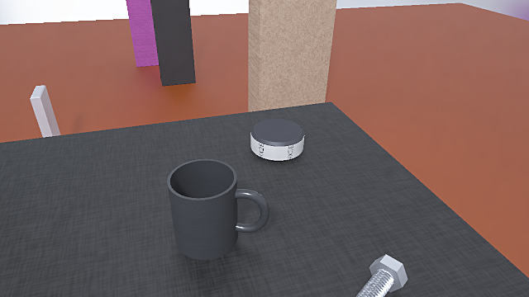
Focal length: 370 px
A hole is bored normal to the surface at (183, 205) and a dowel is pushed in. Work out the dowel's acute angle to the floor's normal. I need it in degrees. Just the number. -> 90
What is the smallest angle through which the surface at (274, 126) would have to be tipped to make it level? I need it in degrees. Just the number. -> 0
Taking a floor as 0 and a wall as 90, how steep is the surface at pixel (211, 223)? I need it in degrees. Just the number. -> 90
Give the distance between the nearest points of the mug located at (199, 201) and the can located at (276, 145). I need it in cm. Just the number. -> 13.8
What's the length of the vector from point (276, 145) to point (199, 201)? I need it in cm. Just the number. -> 21.6
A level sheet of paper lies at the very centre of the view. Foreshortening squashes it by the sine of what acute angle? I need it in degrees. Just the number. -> 32
